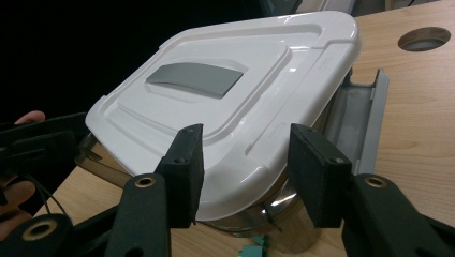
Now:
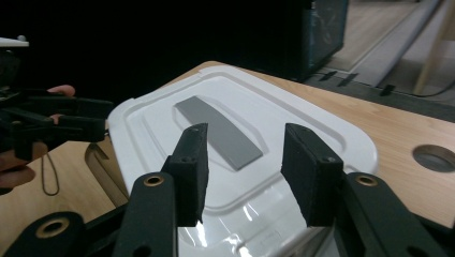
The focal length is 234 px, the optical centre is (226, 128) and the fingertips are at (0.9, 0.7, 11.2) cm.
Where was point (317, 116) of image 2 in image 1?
[285, 22]
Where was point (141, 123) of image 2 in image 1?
[119, 111]
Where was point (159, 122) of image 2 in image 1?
[137, 102]
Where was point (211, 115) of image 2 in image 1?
[183, 69]
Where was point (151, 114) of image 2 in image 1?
[126, 98]
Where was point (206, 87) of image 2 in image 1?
[172, 54]
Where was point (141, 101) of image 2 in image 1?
[112, 94]
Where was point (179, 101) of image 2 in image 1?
[149, 75]
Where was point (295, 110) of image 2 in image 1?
[262, 29]
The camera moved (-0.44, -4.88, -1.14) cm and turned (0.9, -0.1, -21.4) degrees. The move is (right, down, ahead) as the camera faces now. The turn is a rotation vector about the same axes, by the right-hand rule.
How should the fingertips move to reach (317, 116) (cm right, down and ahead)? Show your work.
In image 1: (285, 22)
Lens distortion: small
Corrected for the turn = (285, 22) rotated by (-0.9, 0.1, 21.4) degrees = (319, 55)
Parallax in y = 55 - 116 = -61 px
Pixels from centre = 55 - 128 = -73 px
Depth = (focal length * move down - pixels from centre * move ahead) / parallax = (234 * (-4.88) - (-73) * (-1.14)) / (-61) = (-1141.92 - 83.22) / (-61) = -1225.14 / (-61) = 20.1 cm
Right of the camera = (x - centre x) * depth / focal length = (317 - 226) * 20.1 / 234 = 7.8 cm
Down from the camera = (y - centre y) * depth / focal length = (116 - 128) * 20.1 / 234 = -1.0 cm
Offset = (right, down, depth) - fingertips = (7.8, -1.0, 20.1) - (0.9, 0.7, 11.2) = (6.9, -1.7, 8.9) cm
Between the fingers? no
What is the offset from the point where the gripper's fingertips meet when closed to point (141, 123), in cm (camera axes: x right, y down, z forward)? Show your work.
In image 1: (119, 111)
Lens distortion: small
Corrected for the turn = (119, 111) rotated by (-0.9, 0.1, 21.4) degrees = (133, 77)
Parallax in y = 77 - 123 = -46 px
Pixels from centre = 77 - 128 = -51 px
Depth = (focal length * move down - pixels from centre * move ahead) / parallax = (234 * (-4.88) - (-51) * (-1.14)) / (-46) = (-1141.92 - 58.14) / (-46) = -1200.06 / (-46) = 26.1 cm
Right of the camera = (x - centre x) * depth / focal length = (141 - 226) * 26.1 / 234 = -9.5 cm
Down from the camera = (y - centre y) * depth / focal length = (123 - 128) * 26.1 / 234 = -0.6 cm
Offset = (right, down, depth) - fingertips = (-9.5, -0.6, 26.1) - (0.9, 0.7, 11.2) = (-10.4, -1.3, 14.9) cm
Between the fingers? no
